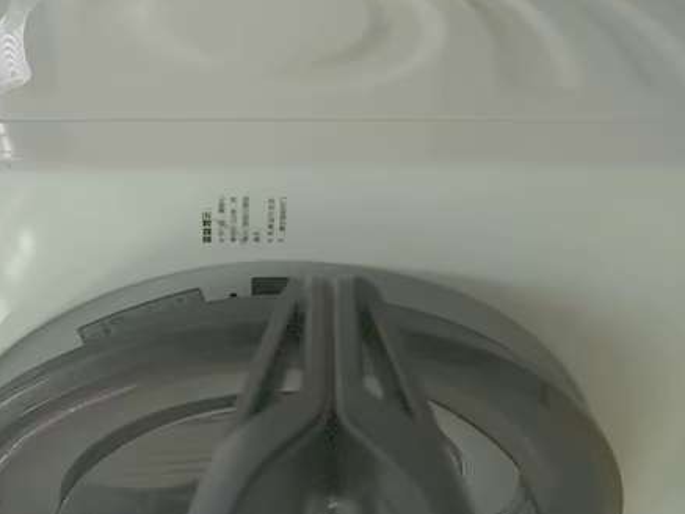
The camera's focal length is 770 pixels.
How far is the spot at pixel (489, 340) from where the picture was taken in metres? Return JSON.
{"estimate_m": 0.45}

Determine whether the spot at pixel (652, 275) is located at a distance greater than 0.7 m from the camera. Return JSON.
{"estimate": false}

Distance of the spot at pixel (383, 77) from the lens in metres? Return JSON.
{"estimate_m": 0.52}

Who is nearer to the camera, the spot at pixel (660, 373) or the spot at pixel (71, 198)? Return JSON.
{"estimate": "spot at pixel (71, 198)"}

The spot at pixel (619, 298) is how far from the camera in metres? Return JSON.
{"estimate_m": 0.50}

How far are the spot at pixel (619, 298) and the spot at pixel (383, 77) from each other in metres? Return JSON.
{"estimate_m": 0.21}

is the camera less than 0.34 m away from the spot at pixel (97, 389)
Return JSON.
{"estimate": false}

